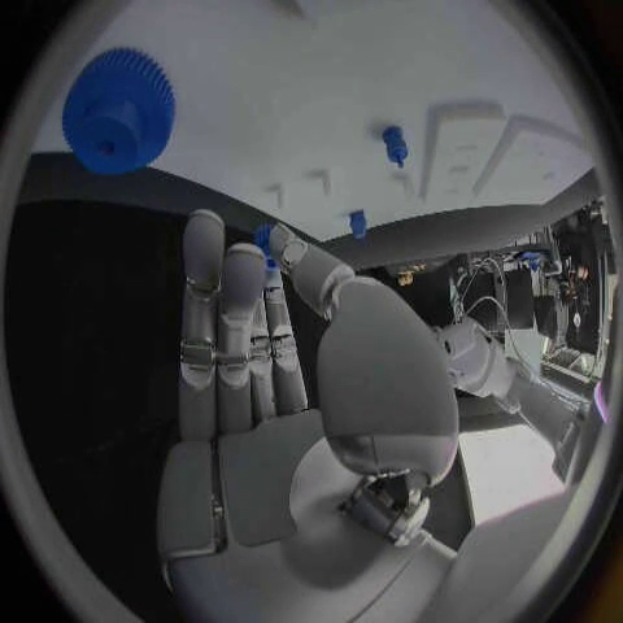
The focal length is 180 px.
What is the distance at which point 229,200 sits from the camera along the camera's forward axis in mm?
153

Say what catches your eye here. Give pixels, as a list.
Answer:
- blue gear (117,109)

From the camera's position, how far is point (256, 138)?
0.09 metres

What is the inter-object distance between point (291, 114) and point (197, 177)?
0.08 metres

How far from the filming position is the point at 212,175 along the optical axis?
0.11 meters

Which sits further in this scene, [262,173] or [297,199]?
[297,199]

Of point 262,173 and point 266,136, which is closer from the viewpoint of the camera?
point 266,136

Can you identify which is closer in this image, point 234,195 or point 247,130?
point 247,130

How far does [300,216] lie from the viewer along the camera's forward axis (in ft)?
0.65

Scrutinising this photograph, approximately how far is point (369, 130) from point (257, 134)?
0.07 metres

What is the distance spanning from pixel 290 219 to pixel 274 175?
0.08m

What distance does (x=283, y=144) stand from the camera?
9.5cm

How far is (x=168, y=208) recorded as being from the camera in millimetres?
133

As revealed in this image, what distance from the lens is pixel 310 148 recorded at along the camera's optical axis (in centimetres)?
10.1

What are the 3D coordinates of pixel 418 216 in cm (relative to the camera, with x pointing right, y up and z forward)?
(17.1, 11.6, 22.0)

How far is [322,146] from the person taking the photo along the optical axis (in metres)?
0.10

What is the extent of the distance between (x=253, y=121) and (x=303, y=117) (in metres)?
0.03

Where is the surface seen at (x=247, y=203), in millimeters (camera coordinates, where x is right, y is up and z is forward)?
(-58, 85, 154)
